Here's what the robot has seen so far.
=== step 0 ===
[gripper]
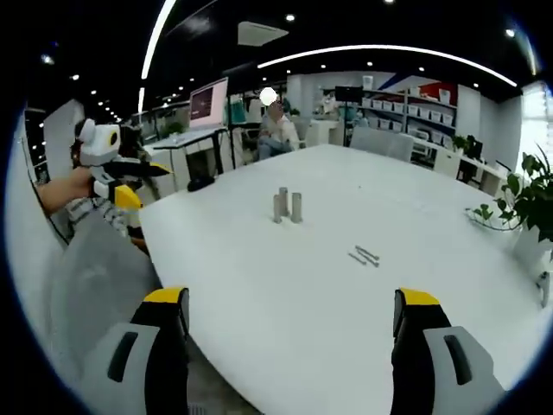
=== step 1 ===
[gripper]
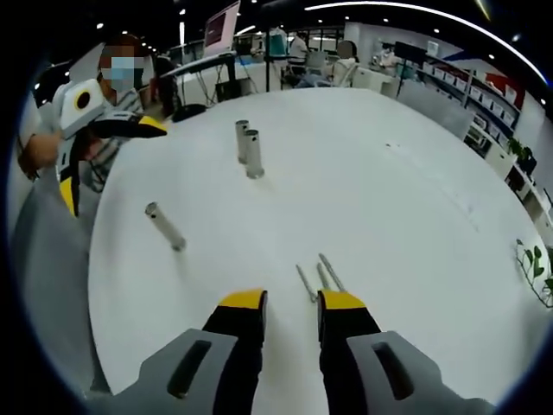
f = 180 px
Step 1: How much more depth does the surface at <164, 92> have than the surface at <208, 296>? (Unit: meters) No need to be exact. 2.3 m.
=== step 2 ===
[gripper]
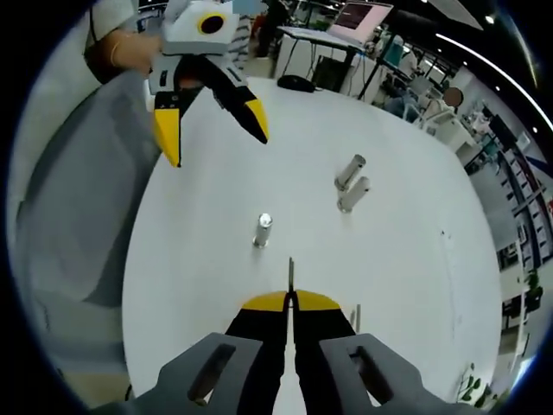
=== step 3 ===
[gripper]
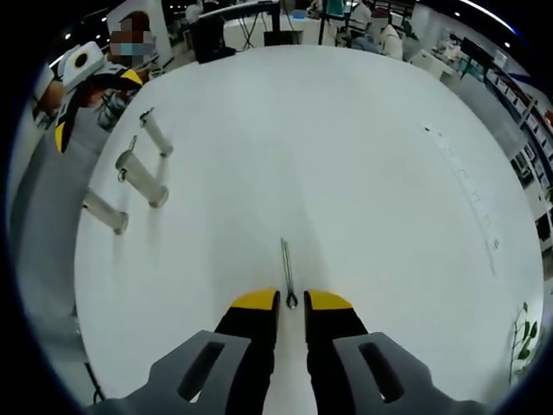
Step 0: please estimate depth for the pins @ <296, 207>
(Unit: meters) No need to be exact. Depth: 0.4 m.
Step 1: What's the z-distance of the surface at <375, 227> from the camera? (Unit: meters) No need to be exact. The surface at <375, 227> sits about 0.2 m away.
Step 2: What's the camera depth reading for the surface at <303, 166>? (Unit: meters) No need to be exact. Its depth is about 0.3 m.
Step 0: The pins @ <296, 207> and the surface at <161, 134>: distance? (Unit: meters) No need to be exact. Close to 4.3 m.
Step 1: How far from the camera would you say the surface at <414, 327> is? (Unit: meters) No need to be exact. Roughly 0.1 m from the viewpoint.
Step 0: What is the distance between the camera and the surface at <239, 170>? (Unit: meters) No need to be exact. Estimated at 0.7 m.
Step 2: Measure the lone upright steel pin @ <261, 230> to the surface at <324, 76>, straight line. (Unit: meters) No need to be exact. They're about 2.5 m apart.
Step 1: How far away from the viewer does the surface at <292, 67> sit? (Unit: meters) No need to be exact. Approximately 2.4 m.
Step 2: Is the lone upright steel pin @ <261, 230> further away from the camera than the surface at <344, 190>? No.
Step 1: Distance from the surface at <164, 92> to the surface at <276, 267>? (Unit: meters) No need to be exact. I get 4.0 m.
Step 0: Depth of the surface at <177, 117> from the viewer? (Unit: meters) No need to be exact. Somewhere near 4.0 m.
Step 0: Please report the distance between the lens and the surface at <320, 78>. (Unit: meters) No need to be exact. I'd estimate 4.7 m.
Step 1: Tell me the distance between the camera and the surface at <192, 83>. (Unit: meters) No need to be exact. 1.4 m, roughly.
